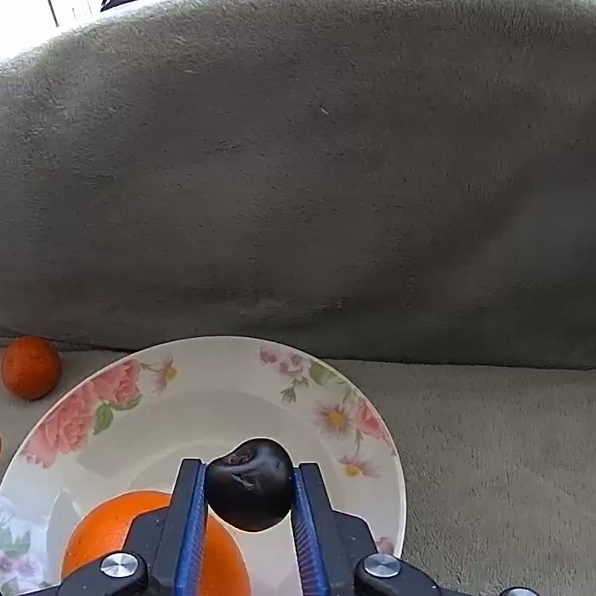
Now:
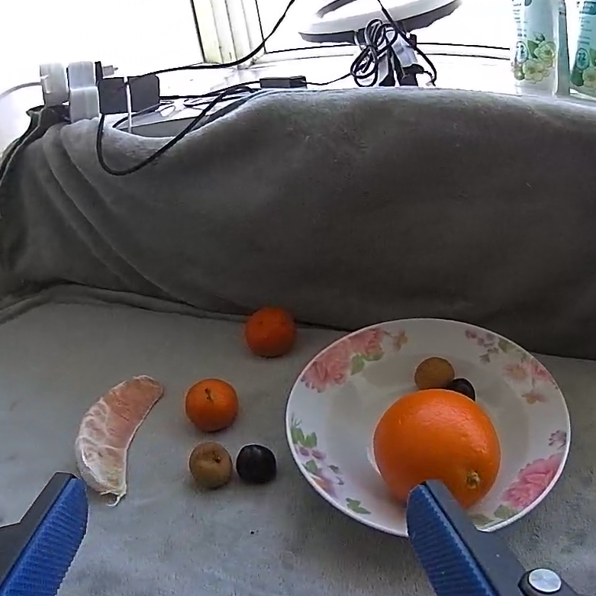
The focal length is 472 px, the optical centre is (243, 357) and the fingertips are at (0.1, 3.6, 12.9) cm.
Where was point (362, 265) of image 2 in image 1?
[114, 271]
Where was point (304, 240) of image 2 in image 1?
[33, 249]
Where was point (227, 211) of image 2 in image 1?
out of view
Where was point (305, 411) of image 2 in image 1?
[21, 500]
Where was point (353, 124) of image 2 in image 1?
[45, 81]
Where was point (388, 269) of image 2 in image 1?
[148, 270]
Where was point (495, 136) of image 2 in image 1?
[252, 42]
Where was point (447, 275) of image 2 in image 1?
[235, 268]
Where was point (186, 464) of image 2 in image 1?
out of view
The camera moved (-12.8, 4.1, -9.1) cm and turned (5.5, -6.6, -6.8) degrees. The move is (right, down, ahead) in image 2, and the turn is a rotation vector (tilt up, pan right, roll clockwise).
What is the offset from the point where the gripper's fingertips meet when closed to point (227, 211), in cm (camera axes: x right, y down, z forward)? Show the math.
Match in image 1: out of view, so can't triangulate
Estimated depth ≈ 35.1 cm
Right of the camera ≈ -1.2 cm
Down from the camera ≈ -11.3 cm
Offset = (right, down, depth) - fingertips = (-1.2, -11.3, 35.1) - (0.1, 3.6, 12.9) = (-1.3, -14.9, 22.2) cm
Is that point where the fingertips would close? no
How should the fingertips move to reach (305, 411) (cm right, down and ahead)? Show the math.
Match in image 1: (21, 500)
Lens distortion: too large to triangulate
Estimated depth ≈ 29.1 cm
Right of the camera = (x - centre x) · depth / focal length = (305 - 243) · 29.1 / 472 = 3.8 cm
Down from the camera = (y - centre y) · depth / focal length = (411 - 357) · 29.1 / 472 = 3.3 cm
Offset = (right, down, depth) - fingertips = (3.8, 3.3, 29.1) - (0.1, 3.6, 12.9) = (3.7, -0.3, 16.2) cm
Is that point where the fingertips would close? no
